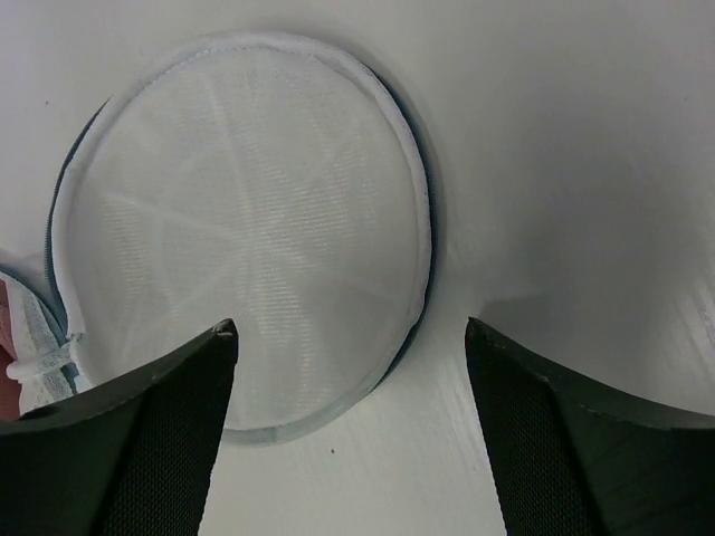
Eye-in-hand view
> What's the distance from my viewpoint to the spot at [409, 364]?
168 millimetres from the camera.
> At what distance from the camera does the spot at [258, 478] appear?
Maybe 218 millimetres.
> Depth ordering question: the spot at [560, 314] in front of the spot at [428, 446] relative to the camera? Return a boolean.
True
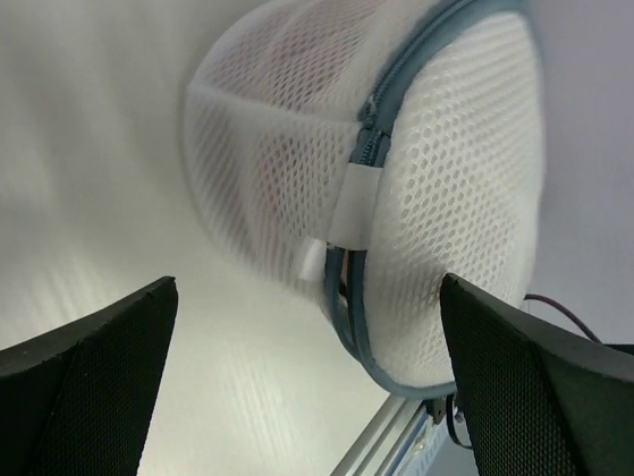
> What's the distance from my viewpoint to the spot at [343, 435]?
353 millimetres from the camera.
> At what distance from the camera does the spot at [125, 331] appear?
Maybe 108 millimetres.
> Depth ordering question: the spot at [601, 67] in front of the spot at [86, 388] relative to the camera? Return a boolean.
False
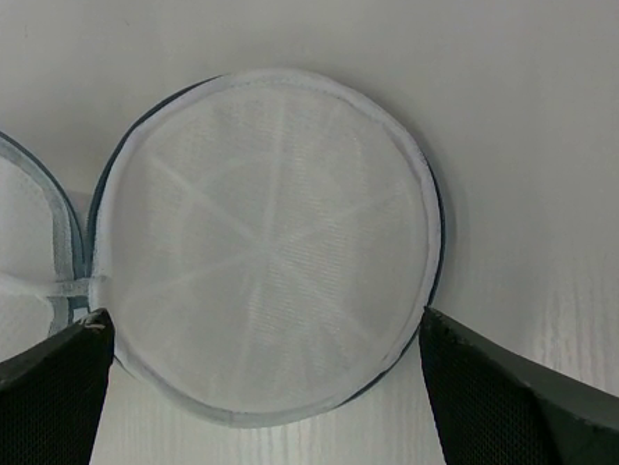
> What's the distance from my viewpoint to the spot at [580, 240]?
228 millimetres from the camera.
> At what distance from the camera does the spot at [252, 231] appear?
Maybe 265 millimetres.
